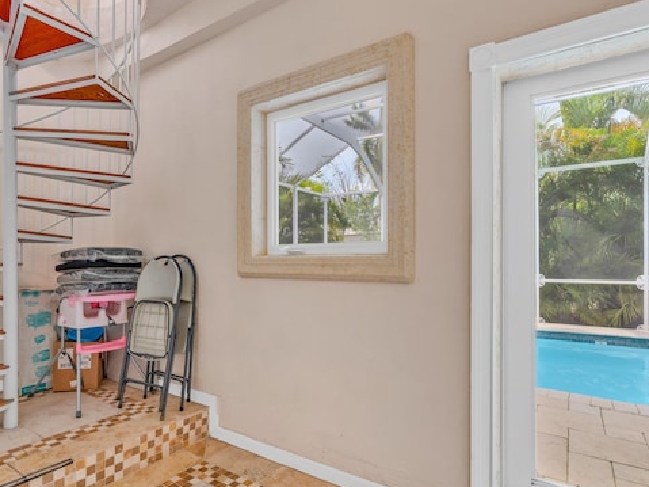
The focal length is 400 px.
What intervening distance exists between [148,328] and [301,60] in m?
1.92

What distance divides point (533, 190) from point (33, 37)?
100 inches

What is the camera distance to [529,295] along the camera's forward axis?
70.2 inches

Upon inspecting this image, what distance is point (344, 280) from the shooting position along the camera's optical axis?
2055mm

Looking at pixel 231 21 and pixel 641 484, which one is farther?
pixel 231 21

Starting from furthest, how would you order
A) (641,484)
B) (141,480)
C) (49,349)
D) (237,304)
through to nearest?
(49,349)
(237,304)
(141,480)
(641,484)

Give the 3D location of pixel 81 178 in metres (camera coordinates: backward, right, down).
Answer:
(-2.41, -1.53, -0.41)

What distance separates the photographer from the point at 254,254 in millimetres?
2406

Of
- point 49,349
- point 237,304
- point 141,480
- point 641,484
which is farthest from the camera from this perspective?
point 49,349

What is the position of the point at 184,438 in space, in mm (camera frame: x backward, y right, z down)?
(-2354, -869, 1212)

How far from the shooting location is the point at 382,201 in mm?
2172

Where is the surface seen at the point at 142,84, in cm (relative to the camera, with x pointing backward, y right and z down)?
(-318, -148, -128)

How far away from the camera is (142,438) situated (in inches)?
83.3

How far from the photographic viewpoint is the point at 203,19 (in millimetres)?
2568

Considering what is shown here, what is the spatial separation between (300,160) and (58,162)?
7.56 ft

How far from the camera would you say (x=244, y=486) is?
6.50ft

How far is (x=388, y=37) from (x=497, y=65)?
557 mm

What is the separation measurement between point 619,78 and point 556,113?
232 millimetres

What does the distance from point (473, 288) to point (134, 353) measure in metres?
2.12

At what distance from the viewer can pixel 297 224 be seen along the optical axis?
2.49 meters

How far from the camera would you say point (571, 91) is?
1766 millimetres

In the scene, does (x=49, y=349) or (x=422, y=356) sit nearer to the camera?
(x=422, y=356)

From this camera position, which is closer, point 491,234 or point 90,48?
point 491,234
